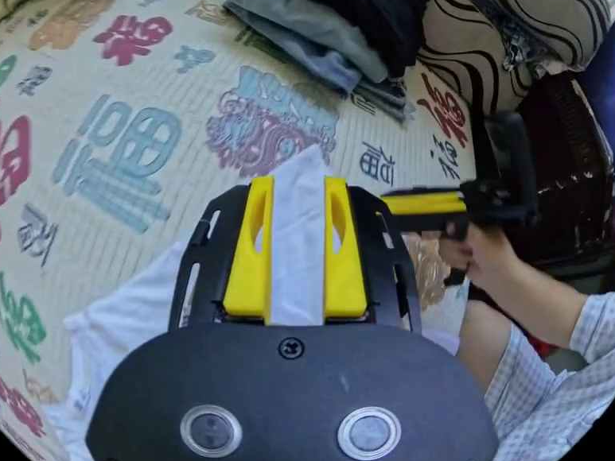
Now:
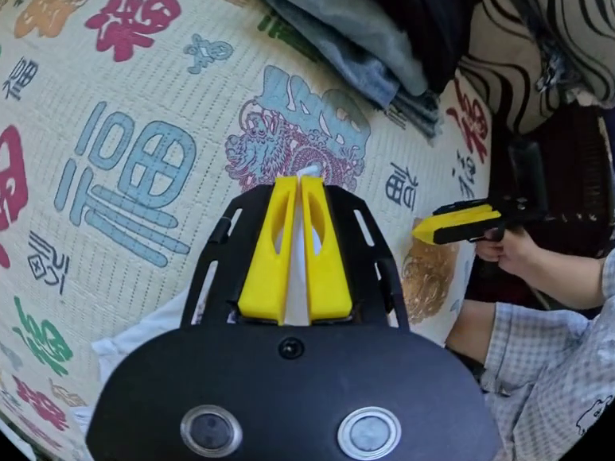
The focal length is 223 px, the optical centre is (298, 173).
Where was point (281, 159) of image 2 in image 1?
[255, 135]
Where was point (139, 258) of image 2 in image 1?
[122, 224]
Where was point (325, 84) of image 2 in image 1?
[293, 79]
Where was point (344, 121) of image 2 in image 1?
[313, 107]
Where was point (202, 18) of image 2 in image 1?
[189, 34]
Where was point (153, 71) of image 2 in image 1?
[148, 72]
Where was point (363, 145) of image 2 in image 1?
[333, 126]
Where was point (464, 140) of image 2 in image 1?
[439, 126]
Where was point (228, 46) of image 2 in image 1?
[210, 53]
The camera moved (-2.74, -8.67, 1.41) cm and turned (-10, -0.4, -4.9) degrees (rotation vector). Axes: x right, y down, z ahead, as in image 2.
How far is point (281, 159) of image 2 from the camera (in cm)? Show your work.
Same point in image 1: (255, 135)
Lens distortion: small
Corrected for the turn = (255, 135) rotated by (10, 0.4, 4.9) degrees = (260, 90)
Parallax in y = 90 - 159 = -69 px
Pixels from centre = 90 - 173 = -83 px
Depth = (focal length * move down - pixels from centre * move ahead) / parallax = (223 * (-8.67) - (-83) * 1.41) / (-69) = (-1933.41 - (-117.03)) / (-69) = -1816.38 / (-69) = 26.3 cm
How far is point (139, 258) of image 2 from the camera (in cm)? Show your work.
Same point in image 1: (122, 224)
Lens distortion: too large to triangulate
Depth: about 19.0 cm
